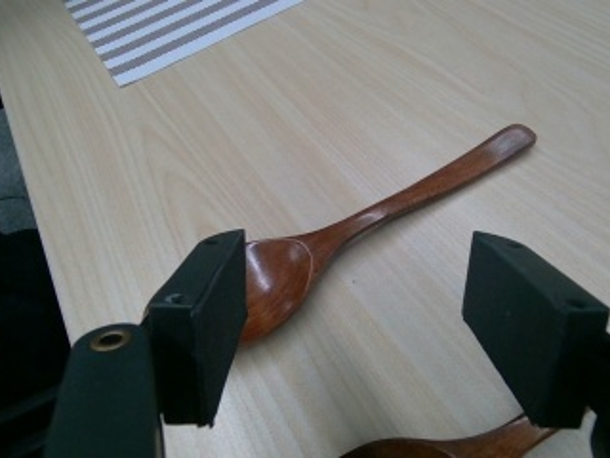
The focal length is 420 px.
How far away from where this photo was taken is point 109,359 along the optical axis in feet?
0.209

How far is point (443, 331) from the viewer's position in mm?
151

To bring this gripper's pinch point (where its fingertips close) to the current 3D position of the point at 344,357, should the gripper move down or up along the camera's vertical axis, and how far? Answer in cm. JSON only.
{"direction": "down", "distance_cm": 4.1}

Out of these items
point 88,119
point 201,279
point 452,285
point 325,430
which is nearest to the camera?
point 201,279

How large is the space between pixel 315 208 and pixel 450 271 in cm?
6.5

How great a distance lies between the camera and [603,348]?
0.066 metres

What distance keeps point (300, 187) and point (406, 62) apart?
108mm

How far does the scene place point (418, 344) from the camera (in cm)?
15.0

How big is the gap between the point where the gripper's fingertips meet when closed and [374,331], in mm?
55

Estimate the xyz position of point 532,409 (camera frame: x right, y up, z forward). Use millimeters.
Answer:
(42, -33, 75)

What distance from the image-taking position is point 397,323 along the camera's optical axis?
0.155 metres

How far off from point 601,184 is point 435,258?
0.268ft

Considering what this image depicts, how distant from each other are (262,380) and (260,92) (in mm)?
164

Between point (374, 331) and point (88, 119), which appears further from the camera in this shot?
point (88, 119)

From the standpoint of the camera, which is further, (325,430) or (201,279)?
(325,430)

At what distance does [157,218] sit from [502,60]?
8.08 inches

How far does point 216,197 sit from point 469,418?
5.60 inches

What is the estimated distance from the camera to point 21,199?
1142 millimetres

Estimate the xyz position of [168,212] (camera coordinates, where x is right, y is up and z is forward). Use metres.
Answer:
(-0.066, 0.008, 0.202)

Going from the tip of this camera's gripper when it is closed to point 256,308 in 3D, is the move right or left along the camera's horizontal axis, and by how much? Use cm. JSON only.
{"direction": "left", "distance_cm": 3.0}

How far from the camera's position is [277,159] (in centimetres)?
21.1

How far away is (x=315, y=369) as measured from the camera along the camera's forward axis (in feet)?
0.493

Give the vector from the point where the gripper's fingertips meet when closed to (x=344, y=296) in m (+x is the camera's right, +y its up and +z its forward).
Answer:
(0.004, -0.020, 0.052)

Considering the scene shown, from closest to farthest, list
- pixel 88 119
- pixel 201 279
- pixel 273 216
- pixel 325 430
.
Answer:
pixel 201 279
pixel 325 430
pixel 273 216
pixel 88 119

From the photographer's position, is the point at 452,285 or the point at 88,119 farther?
the point at 88,119

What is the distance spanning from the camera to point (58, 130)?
0.252 m

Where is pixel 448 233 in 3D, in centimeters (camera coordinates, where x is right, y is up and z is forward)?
(6.1, -0.2, 17.3)
